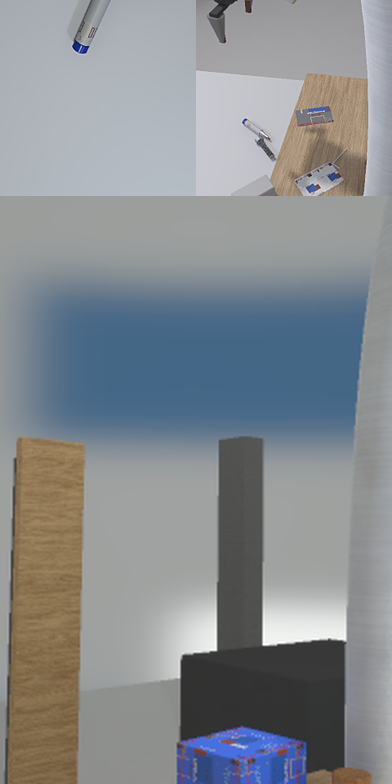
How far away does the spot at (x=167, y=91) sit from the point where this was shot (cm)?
39.5

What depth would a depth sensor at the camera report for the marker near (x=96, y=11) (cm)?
34.0

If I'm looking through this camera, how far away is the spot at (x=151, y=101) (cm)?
40.2

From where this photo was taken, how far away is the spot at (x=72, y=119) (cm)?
41.6

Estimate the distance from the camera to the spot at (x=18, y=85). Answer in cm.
39.7

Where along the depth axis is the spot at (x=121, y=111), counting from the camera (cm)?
40.8

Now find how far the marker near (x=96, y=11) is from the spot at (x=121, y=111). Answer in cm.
11.6

